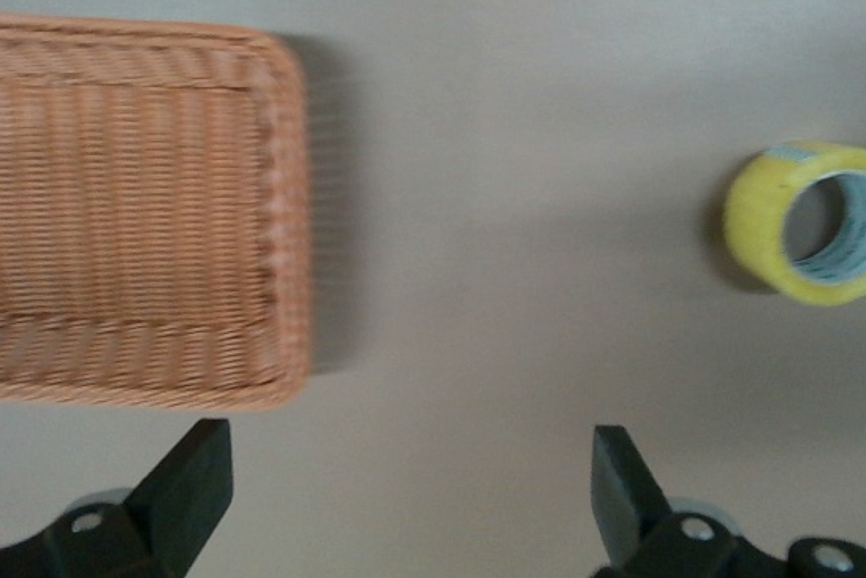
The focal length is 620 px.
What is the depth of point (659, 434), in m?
0.488
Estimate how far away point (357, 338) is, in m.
0.460
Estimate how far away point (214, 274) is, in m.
0.441
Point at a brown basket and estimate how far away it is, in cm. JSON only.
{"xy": [124, 186], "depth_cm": 42.5}
